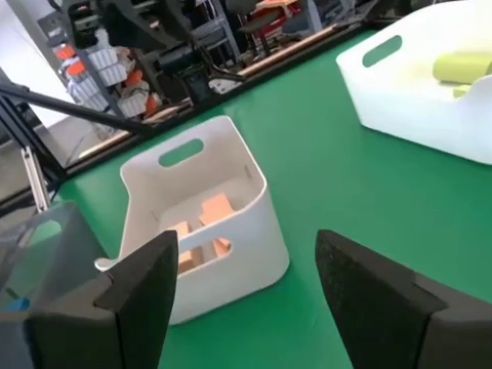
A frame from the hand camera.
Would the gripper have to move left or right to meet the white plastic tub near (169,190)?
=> left
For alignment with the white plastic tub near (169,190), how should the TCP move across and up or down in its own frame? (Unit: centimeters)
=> 6.4 to the left, then 8.8 down
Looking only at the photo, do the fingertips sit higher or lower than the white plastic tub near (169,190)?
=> lower
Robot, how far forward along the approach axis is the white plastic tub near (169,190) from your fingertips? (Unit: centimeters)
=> 27.4
